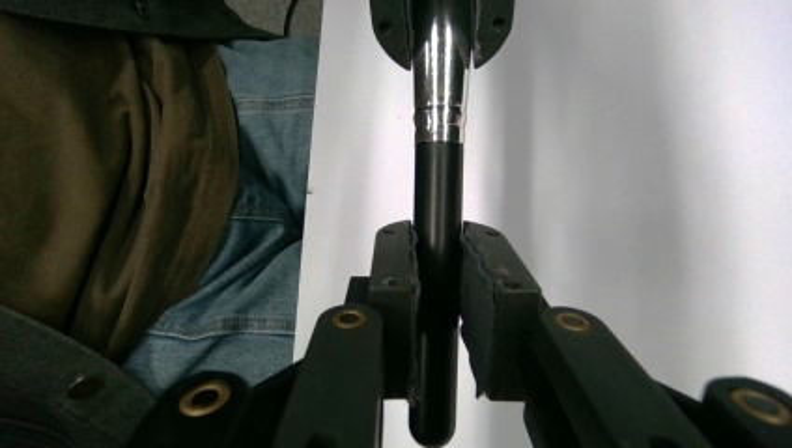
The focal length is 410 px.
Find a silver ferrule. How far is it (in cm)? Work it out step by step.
Position in the image: (441, 62)
Edges: (415, 79), (466, 79)
Size in the image = 466 − 415 = 51 px
Actual size ≈ 1.1 cm
Distance = focal length × actual size ÷ size in the image = 410 × 1.1 ÷ 51 = 8.8 cm
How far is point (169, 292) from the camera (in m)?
0.280
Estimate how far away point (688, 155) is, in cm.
18.9
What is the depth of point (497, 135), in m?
0.202
